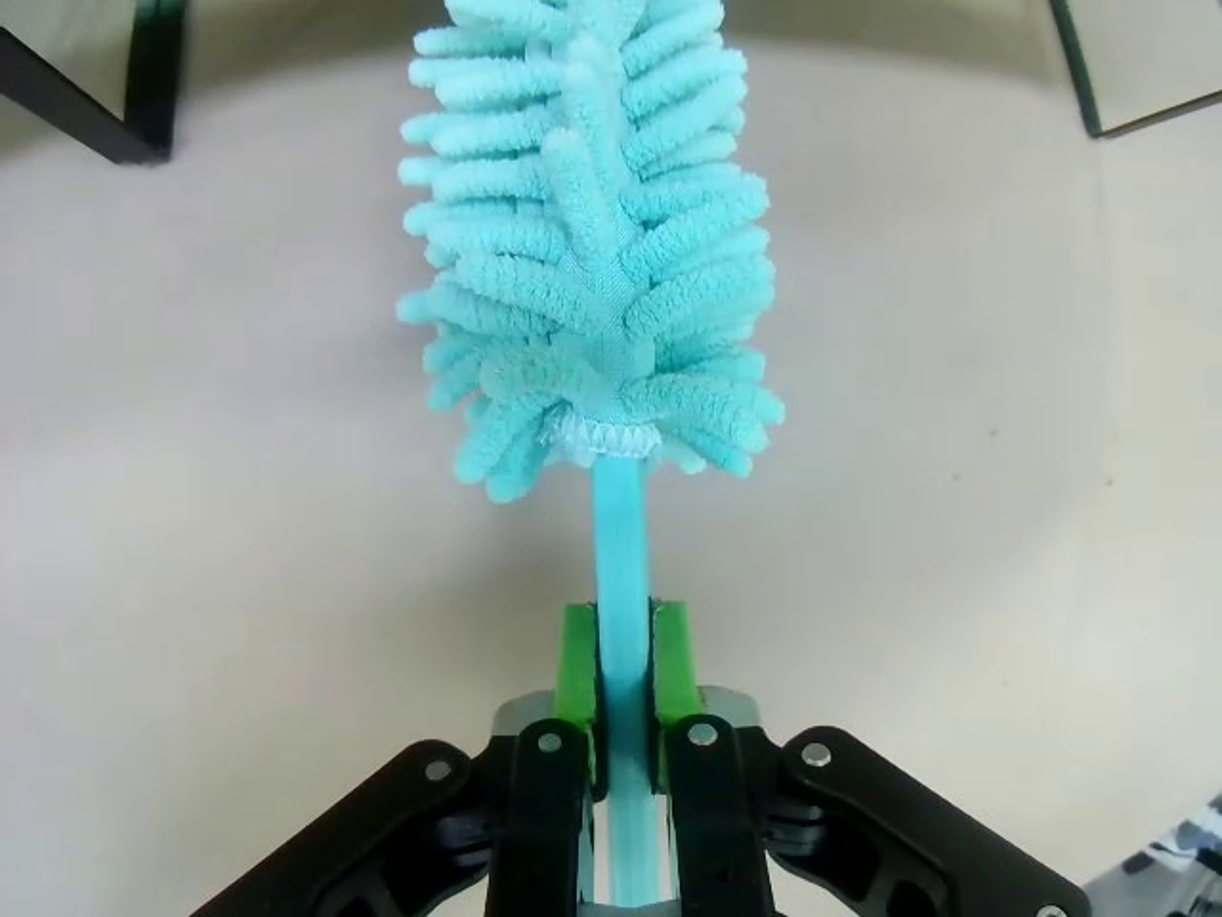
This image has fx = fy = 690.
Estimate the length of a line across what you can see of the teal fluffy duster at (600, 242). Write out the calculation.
Real size: about 6.7 cm
Opposite edges: (428, 254), (765, 231)
Size in the image = sqrt((765 - 428)^2 + (254 - 231)^2) = 338 px
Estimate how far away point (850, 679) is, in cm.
25.1
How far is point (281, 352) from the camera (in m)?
0.203
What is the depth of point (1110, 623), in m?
0.275
